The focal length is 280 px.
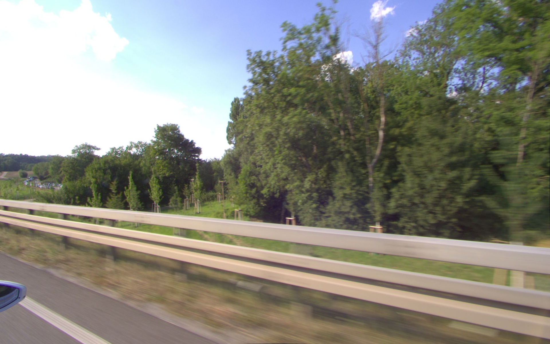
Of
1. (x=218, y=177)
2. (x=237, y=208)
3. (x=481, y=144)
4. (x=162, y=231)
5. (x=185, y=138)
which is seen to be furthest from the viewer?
(x=185, y=138)

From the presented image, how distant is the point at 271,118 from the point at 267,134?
1.54 m

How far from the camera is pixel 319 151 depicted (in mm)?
29870

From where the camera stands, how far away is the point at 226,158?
2264 inches

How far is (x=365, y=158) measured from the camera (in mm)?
22555

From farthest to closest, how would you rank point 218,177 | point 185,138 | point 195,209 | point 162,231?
1. point 185,138
2. point 218,177
3. point 195,209
4. point 162,231

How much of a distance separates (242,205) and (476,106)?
30.5 metres

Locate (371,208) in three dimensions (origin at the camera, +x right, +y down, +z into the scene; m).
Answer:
(7.34, 2.32, 21.43)

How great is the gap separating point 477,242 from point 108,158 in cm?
5086

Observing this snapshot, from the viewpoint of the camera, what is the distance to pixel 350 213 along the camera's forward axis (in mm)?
21736

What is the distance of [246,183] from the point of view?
1467 inches

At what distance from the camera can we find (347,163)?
911 inches

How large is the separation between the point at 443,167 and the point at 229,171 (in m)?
44.7

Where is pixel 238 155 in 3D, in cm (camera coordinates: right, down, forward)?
(-779, -436, 5952)

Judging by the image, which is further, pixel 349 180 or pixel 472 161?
pixel 349 180

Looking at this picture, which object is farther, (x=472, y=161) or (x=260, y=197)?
(x=260, y=197)

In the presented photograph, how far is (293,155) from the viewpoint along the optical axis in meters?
30.5

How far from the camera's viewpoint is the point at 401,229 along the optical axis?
68.4 ft

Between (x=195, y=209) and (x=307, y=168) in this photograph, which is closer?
(x=307, y=168)

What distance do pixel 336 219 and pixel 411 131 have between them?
8.78m

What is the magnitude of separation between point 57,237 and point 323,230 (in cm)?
2576

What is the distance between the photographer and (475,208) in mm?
17361

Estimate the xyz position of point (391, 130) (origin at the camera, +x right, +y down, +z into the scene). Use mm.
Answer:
(9191, -3534, 22341)
